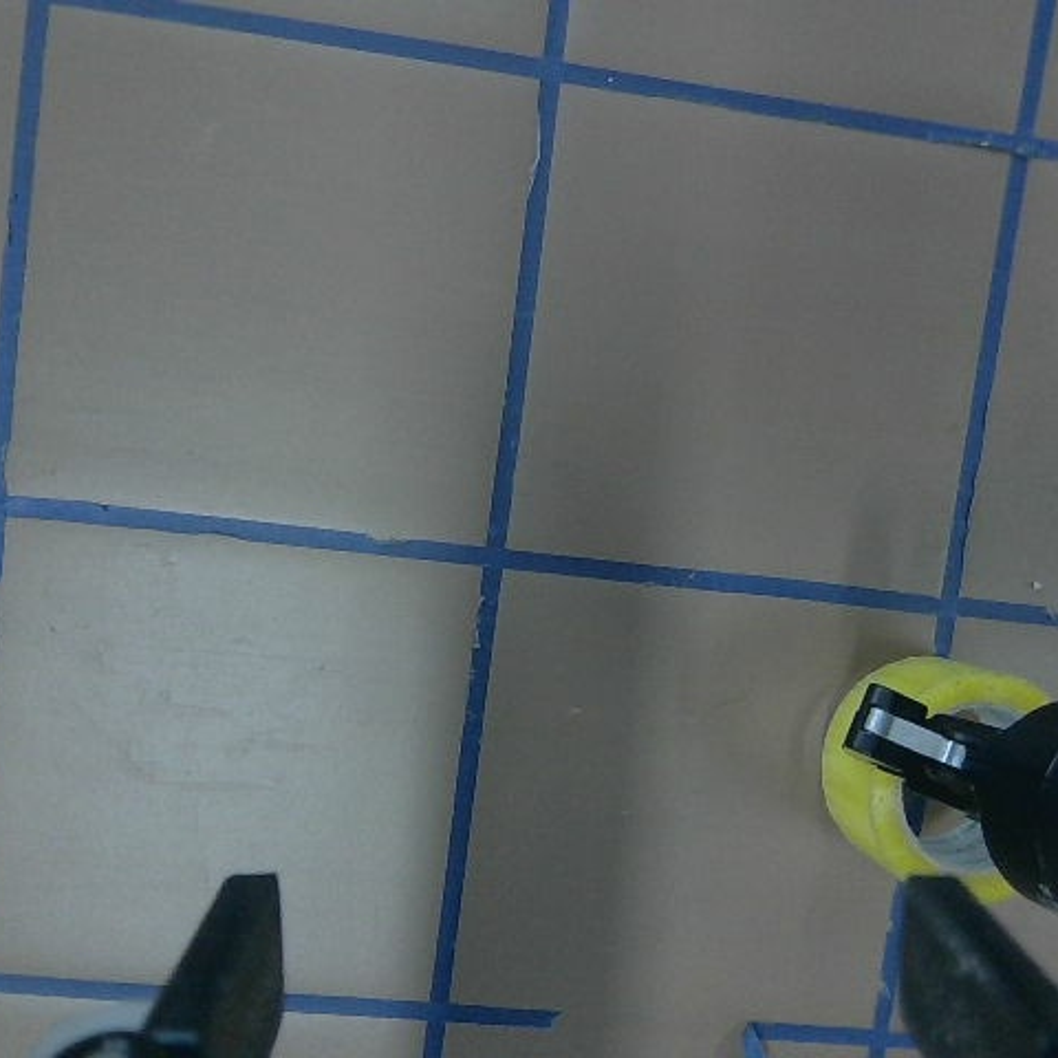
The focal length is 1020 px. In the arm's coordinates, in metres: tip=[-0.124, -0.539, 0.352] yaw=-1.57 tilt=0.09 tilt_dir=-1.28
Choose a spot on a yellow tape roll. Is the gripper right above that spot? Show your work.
Yellow tape roll: pixel (862, 794)
Going straight down, the gripper lands at: (466, 593)
Error right in the picture ~ 0.187 m
Error up in the picture ~ -0.096 m
Picture right, in the arm's axes = (cos(yaw), sin(yaw)) = (cos(-1.57), sin(-1.57)) = (0.001, -1.000)
Picture up, in the arm's axes = (-sin(yaw), cos(yaw)) = (1.000, 0.001)
Move = error right * picture right + error up * picture up = 0.187 * (0.001, -1.000) + (-0.096) * (1.000, 0.001) = (-0.096, -0.187) m
Goal = tip + move = (-0.124, -0.539) + (-0.096, -0.187) = (-0.220, -0.726) m
Distance to move = sqrt((-0.096)**2 + (-0.187)**2) = 0.210 m
Lined up (within 0.02 m)? 0.210 >= 0.02, so no
